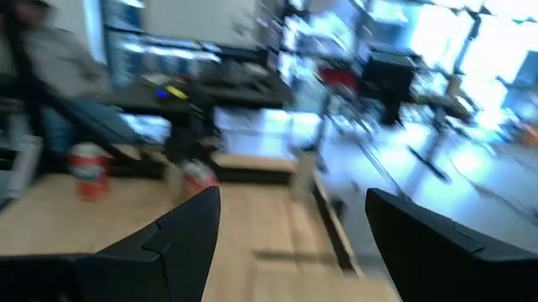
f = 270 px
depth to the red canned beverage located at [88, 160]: 60cm.
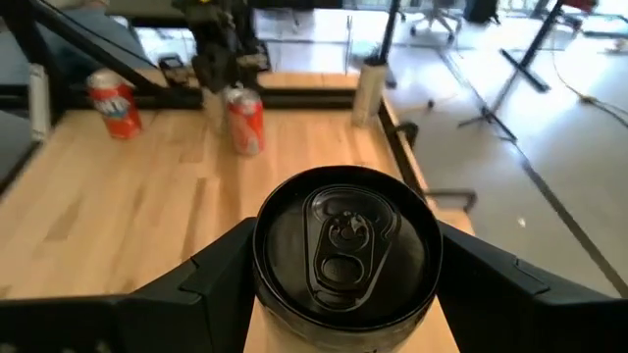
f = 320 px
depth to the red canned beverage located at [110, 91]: 59cm.
